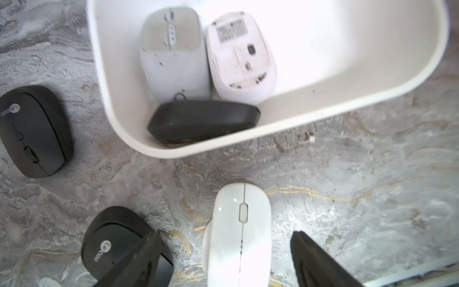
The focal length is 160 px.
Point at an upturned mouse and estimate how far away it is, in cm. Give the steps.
Pixel: (240, 57)
Opposite edges: (209, 67), (269, 51)
Size in pixels = sqrt((269 - 209)^2 + (67 - 51)^2) = 62 px
Actual size ≈ 5.5 cm
Distance from the camera = focal length * actual size / size in pixels = 160 * 5.5 / 62 = 14.2 cm
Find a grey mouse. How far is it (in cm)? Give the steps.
Pixel: (171, 49)
Opposite edges: (139, 61), (204, 50)
Size in pixels = sqrt((204 - 139)^2 + (61 - 50)^2) = 66 px
Actual size ≈ 5.9 cm
Distance from the camera = focal length * actual size / size in pixels = 160 * 5.9 / 66 = 14.3 cm
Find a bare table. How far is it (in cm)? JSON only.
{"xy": [372, 198], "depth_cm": 16.4}
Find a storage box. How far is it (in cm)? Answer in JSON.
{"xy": [347, 64], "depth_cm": 17.2}
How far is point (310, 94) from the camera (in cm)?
17.1
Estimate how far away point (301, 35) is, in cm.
17.6
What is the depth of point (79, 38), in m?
0.194
